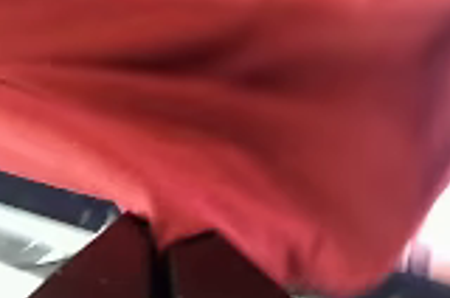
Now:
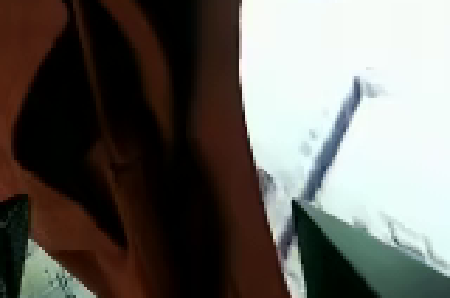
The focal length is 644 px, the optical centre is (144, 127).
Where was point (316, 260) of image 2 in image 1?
on the gripper
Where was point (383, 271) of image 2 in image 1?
on the gripper
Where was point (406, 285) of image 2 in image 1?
on the gripper
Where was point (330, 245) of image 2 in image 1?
on the gripper
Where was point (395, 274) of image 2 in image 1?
on the gripper
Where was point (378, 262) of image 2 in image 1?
on the gripper
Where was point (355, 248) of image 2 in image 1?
on the gripper
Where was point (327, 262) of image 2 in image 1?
on the gripper
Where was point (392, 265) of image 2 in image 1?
on the gripper
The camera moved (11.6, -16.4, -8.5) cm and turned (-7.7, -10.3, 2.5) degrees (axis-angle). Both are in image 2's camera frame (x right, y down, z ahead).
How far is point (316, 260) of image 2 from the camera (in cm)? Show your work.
Match in image 1: it moves with the camera, so can't triangulate
Depth ≈ 14.7 cm
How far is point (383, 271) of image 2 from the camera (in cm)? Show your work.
Match in image 1: it moves with the camera, so can't triangulate
Depth ≈ 12.2 cm
